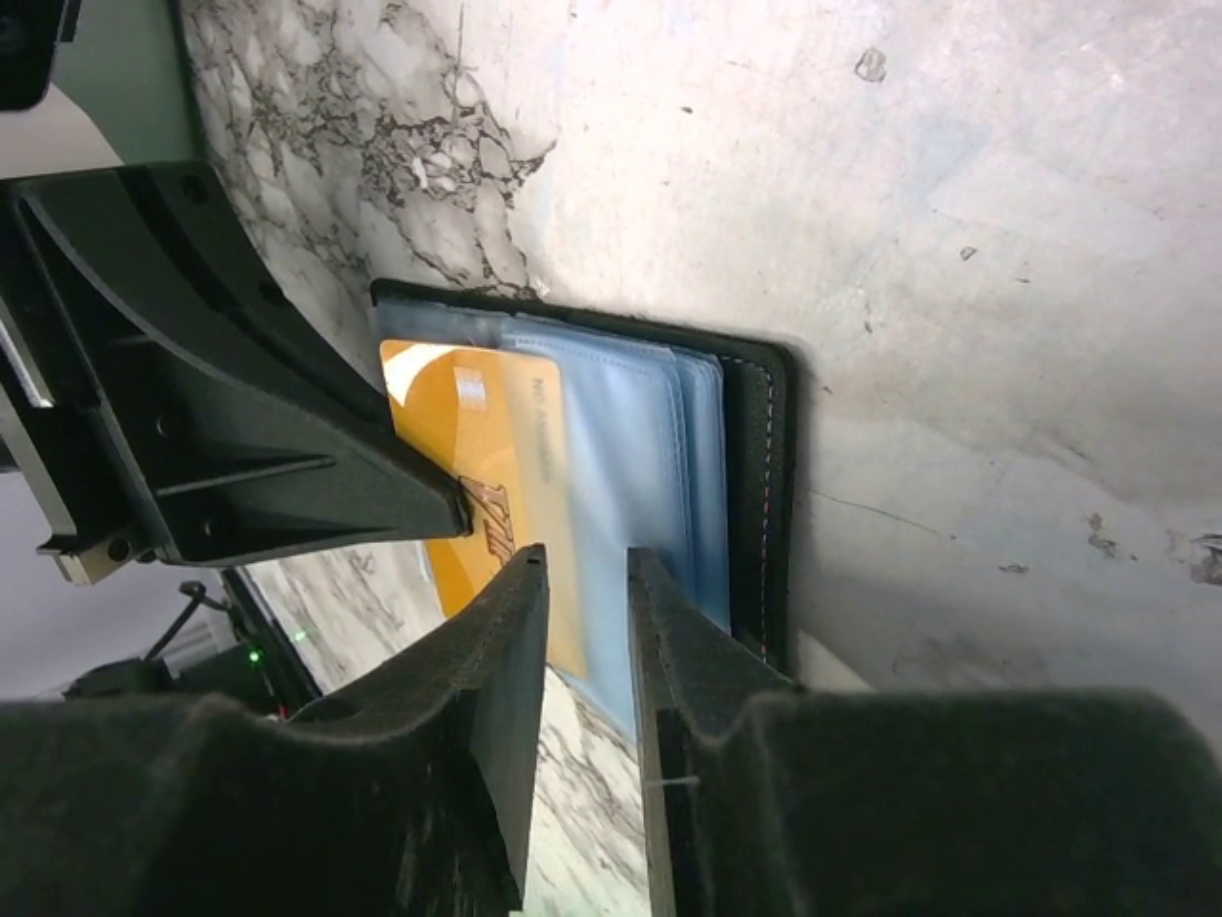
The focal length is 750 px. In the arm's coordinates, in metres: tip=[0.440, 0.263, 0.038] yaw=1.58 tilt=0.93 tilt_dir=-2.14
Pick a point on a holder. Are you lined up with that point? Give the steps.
Holder: at (650, 478)
Spot straight below the gripper: (630, 542)
Gap right in the image ≈ 0.006 m
Gap up in the image ≈ 0.017 m
Image right, in the arm's axes = (cos(yaw), sin(yaw)) = (cos(1.58), sin(1.58)) = (-0.009, 1.000)
Image up, in the arm's axes = (-sin(yaw), cos(yaw)) = (-1.000, -0.009)
Move = gap right × image right + gap up × image up = 0.006 × (-0.009, 1.000) + 0.017 × (-1.000, -0.009) = (-0.017, 0.006) m
Target = tip + move = (0.440, 0.263) + (-0.017, 0.006) = (0.423, 0.269) m
Length of the move = √((-0.017)² + 0.006²) = 0.018 m
Lined up (within 0.02 m)? 0.018 < 0.02, so yes
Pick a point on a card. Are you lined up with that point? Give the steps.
Card: at (459, 440)
Spot straight below the gripper: (630, 542)
Gap right in the image ≈ -0.054 m
Gap up in the image ≈ 0.009 m
Image right, in the arm's axes = (cos(yaw), sin(yaw)) = (cos(1.58), sin(1.58)) = (-0.009, 1.000)
Image up, in the arm's axes = (-sin(yaw), cos(yaw)) = (-1.000, -0.009)
Move = gap right × image right + gap up × image up = -0.054 × (-0.009, 1.000) + 0.009 × (-1.000, -0.009) = (-0.009, -0.054) m
Target = tip + move = (0.440, 0.263) + (-0.009, -0.054) = (0.431, 0.209) m
Length of the move = √((-0.009)² + (-0.054)²) = 0.055 m
Lined up (within 0.02 m)? 0.055 ≥ 0.02, so no
